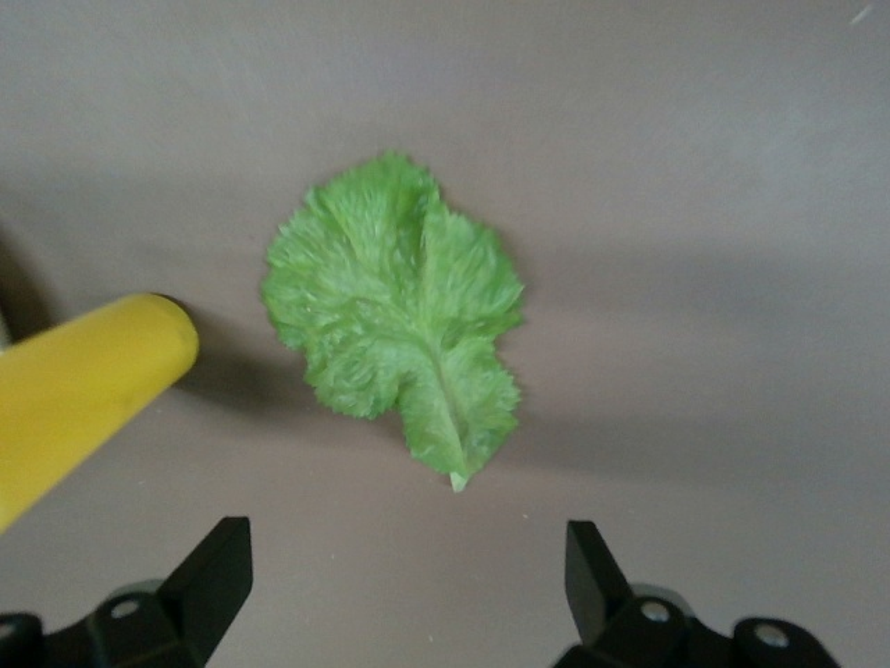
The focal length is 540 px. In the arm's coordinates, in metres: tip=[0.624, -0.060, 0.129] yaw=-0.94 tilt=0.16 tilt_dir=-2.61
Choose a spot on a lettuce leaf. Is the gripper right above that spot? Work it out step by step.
Lettuce leaf: at (394, 291)
Going straight down, the gripper lands at: (427, 401)
Gap right in the picture ≈ -0.015 m
Gap up in the picture ≈ 0.053 m
Picture right, in the arm's axes = (cos(yaw), sin(yaw)) = (cos(-0.94), sin(-0.94)) = (0.590, -0.808)
Picture up, in the arm's axes = (-sin(yaw), cos(yaw)) = (0.808, 0.590)
Move = gap right * picture right + gap up * picture up = -0.015 * (0.590, -0.808) + 0.053 * (0.808, 0.590) = (0.034, 0.043) m
Goal = tip + move = (0.624, -0.060) + (0.034, 0.043) = (0.658, -0.017) m
Length of the move = sqrt(0.034^2 + 0.043^2) = 0.055 m
Lined up (within 0.02 m)? 0.055 >= 0.02, so no
